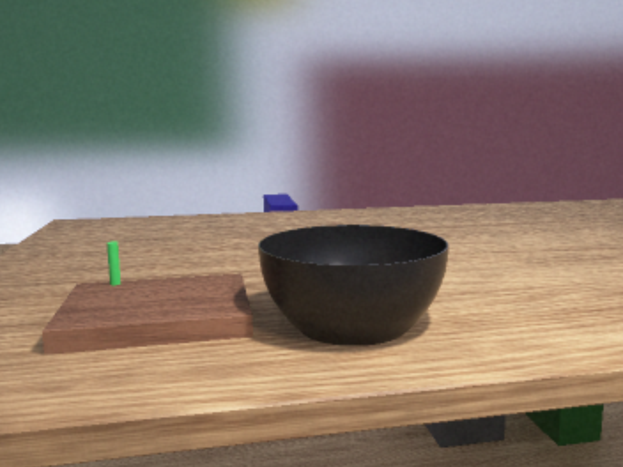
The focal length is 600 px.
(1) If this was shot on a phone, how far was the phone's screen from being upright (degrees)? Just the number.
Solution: 11
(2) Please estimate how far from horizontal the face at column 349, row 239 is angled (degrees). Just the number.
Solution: 83
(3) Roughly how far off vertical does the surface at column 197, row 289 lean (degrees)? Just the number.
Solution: 90
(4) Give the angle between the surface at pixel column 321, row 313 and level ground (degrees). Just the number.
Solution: 64
